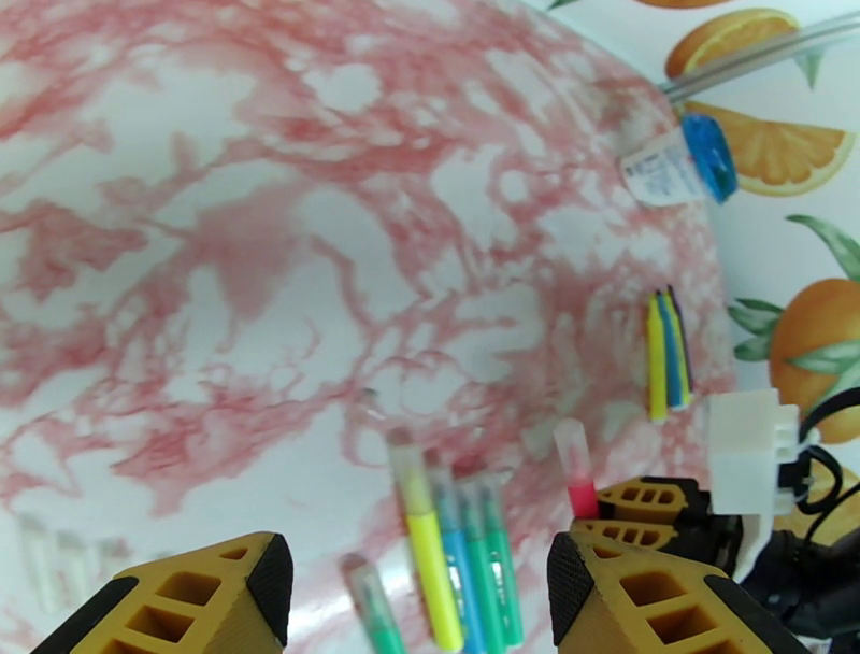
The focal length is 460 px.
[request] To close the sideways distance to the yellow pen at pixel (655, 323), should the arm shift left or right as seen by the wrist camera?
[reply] right
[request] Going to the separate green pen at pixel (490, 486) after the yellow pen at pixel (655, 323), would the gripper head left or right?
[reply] left
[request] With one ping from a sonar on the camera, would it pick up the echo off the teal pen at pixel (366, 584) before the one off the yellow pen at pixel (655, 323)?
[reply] yes
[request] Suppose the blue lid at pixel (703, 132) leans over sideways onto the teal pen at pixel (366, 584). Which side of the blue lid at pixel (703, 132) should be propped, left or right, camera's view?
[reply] left
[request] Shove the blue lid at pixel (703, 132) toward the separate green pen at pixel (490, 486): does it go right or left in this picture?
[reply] left
